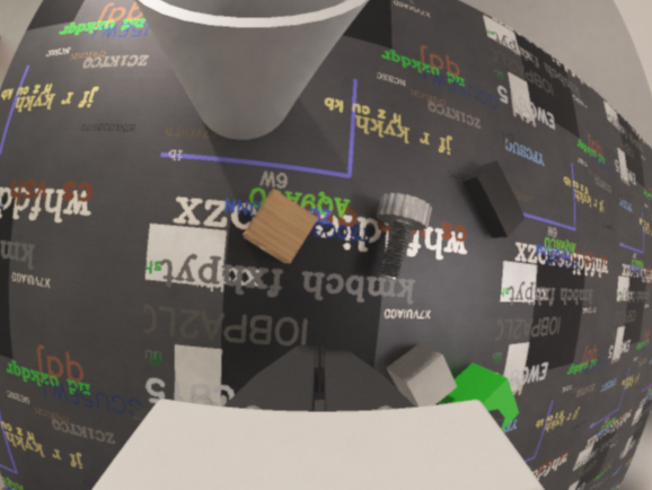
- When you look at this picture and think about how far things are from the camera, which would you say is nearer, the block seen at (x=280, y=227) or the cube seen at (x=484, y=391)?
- The block
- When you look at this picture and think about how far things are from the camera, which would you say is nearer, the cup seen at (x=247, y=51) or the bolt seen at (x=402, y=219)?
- The cup
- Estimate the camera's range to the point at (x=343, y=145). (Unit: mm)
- 178 millimeters
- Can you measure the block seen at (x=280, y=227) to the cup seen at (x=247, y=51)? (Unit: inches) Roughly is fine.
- 3 inches
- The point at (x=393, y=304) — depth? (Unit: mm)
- 182 millimeters
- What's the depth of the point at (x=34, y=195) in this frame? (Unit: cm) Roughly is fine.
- 13 centimeters
